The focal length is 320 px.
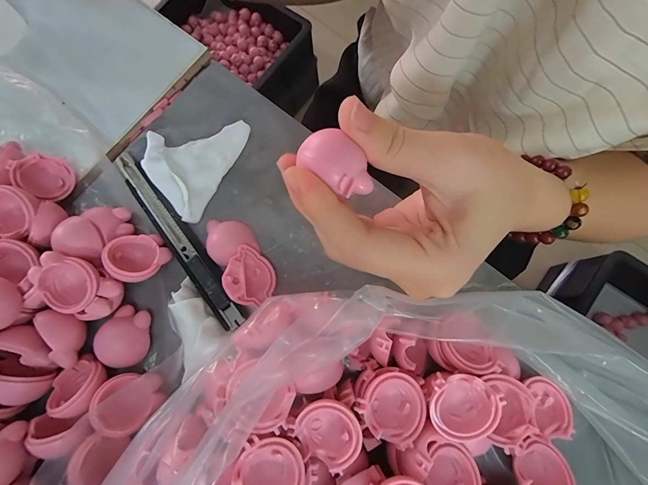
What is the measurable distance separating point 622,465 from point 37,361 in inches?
11.85

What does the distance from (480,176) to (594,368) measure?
0.350 feet

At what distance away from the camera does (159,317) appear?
0.632 ft

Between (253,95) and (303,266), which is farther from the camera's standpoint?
(253,95)

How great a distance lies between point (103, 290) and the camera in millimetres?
177

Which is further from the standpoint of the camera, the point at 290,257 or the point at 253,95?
the point at 253,95

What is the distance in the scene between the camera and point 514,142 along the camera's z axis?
221mm

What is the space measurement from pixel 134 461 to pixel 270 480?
2.36 inches

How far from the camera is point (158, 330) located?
0.192 meters

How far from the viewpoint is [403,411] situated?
15.2cm

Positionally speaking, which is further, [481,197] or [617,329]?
[617,329]

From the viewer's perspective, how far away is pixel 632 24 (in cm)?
14.8

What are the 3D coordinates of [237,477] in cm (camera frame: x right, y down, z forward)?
(-3.5, 9.5, 13.2)

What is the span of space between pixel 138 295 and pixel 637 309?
40.72 inches

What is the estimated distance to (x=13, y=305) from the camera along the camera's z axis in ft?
0.561

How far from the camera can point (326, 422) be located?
6.03 inches

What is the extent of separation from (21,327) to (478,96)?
32.9 centimetres

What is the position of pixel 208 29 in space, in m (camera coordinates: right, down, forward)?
(-0.337, -0.622, 0.949)

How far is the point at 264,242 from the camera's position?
0.200m

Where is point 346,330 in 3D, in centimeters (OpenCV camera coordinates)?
(1.0, 3.8, 14.2)

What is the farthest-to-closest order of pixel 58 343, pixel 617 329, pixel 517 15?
1. pixel 617 329
2. pixel 517 15
3. pixel 58 343

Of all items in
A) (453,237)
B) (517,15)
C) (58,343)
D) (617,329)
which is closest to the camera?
(453,237)

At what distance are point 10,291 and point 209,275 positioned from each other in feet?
0.329
